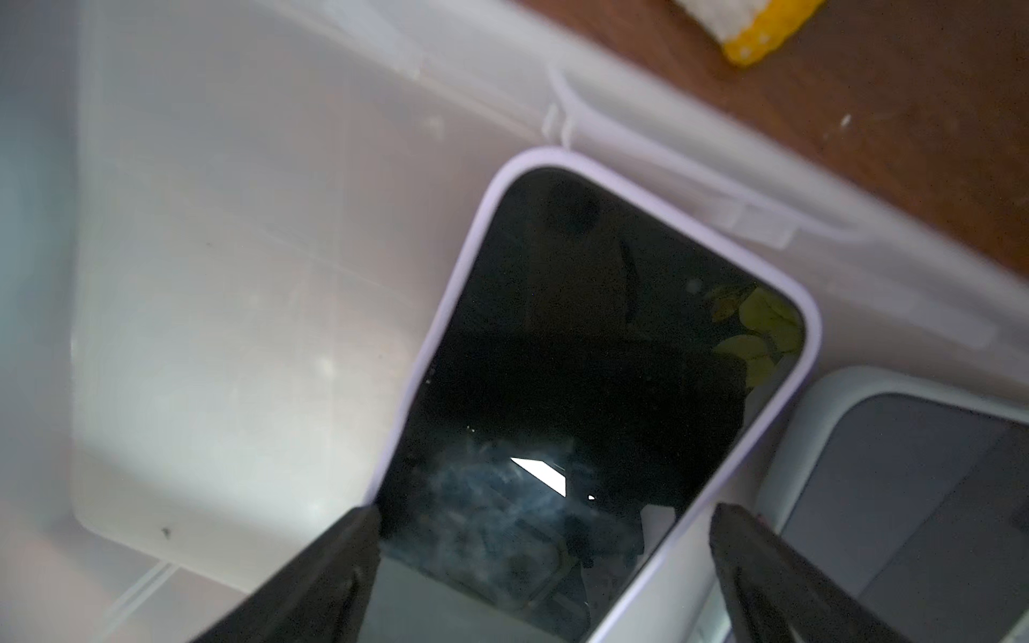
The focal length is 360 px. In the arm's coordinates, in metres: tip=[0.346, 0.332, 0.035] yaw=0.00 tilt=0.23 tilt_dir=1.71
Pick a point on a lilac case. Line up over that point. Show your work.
Lilac case: pixel (585, 361)
Spot straight below the gripper: (527, 480)
Gap right in the image ≈ 0.014 m
Gap up in the image ≈ 0.042 m
Image right, in the arm's axes = (cos(yaw), sin(yaw)) = (cos(0.00), sin(0.00)) = (1.000, 0.000)
Image up, in the arm's axes = (-sin(yaw), cos(yaw)) = (0.000, 1.000)
Move = gap right × image right + gap up × image up = 0.014 × (1.000, 0.000) + 0.042 × (0.000, 1.000) = (0.014, 0.042) m
New position = tip + move = (0.346, 0.332) + (0.014, 0.042) = (0.360, 0.374) m
Distance to move = √(0.014² + 0.042²) = 0.044 m
Lined up before the move (within 0.02 m)? 0.044 ≥ 0.02, so no
